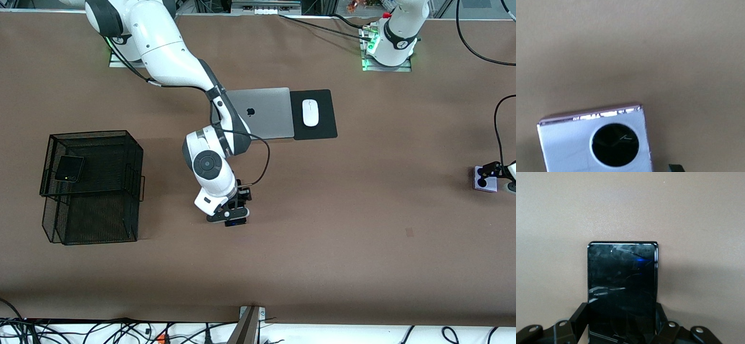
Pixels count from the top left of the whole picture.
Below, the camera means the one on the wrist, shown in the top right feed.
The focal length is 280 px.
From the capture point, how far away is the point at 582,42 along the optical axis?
0.626 ft

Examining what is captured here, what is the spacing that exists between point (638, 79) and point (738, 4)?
0.085 meters

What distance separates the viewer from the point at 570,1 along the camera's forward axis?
184 mm

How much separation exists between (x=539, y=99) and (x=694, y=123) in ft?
0.374

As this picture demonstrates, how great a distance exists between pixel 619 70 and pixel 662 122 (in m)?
0.050

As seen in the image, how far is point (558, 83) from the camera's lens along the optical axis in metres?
0.197

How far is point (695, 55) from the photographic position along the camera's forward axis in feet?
0.649

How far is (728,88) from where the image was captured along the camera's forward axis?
20.4cm

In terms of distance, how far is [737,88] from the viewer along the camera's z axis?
0.205 m

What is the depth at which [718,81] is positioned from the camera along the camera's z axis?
0.203 m

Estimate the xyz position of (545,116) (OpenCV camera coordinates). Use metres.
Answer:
(-0.061, 0.022, 0.197)

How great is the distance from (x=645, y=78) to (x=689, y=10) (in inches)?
2.19

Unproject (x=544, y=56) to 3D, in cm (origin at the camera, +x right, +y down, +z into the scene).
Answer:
(-6.1, -2.1, 19.1)

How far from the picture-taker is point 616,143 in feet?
0.629
